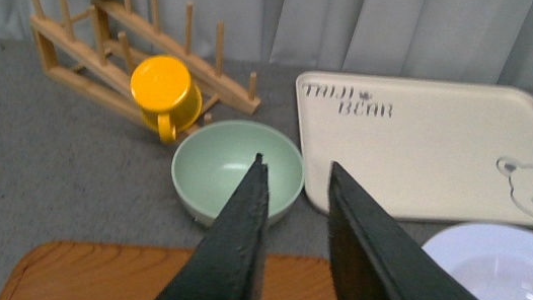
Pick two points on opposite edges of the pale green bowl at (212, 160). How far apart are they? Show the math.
Physical span ≈ 13.4 cm
Edge pixels: (171, 175), (302, 171)
Span in the image = √((302 − 171)² + (175 − 171)²) = 131 px
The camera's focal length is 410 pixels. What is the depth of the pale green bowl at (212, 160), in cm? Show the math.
Depth = focal length × physical span / span in the image = 410 × 13.4 / 131 = 41.9 cm
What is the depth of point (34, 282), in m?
0.35
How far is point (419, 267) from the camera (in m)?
0.07
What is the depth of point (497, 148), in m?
0.56
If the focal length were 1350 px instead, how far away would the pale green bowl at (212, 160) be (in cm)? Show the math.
Depth = focal length × physical span / span in the image = 1350 × 13.4 / 131 = 138.1 cm
